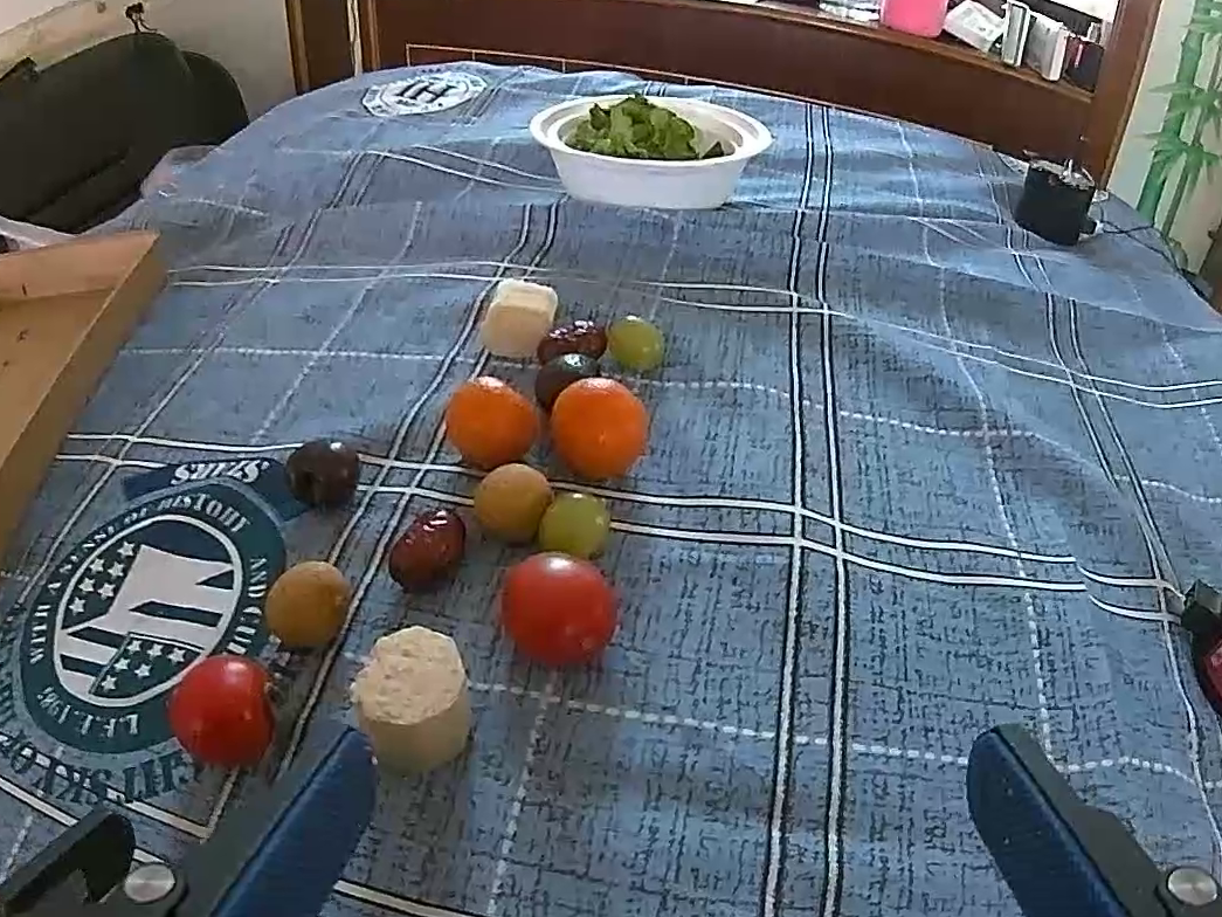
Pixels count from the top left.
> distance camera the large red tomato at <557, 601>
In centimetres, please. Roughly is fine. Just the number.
20
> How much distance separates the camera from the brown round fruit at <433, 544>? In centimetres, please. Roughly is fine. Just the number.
22
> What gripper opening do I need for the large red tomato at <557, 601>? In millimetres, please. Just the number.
33
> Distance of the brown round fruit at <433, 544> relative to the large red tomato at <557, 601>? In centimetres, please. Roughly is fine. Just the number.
5
